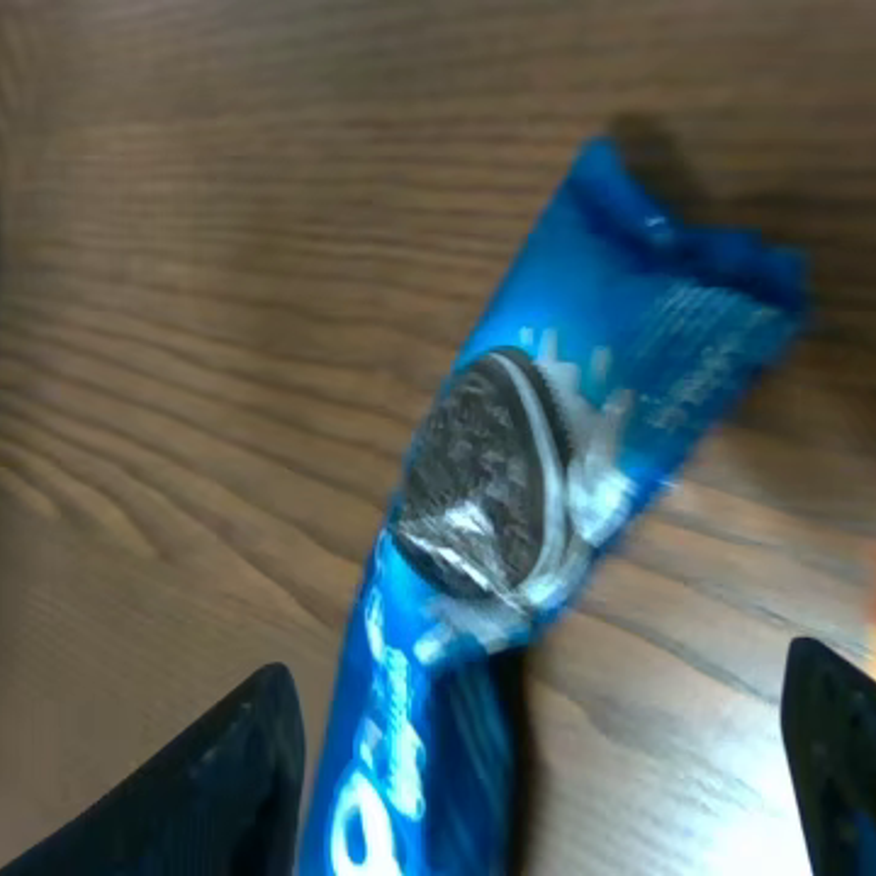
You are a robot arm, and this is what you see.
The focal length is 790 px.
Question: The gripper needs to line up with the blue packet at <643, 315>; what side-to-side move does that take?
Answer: 20 mm to the right

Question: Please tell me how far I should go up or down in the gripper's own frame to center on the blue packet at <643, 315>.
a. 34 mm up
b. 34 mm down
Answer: a

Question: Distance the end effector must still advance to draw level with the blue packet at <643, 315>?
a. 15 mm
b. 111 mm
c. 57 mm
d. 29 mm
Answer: c

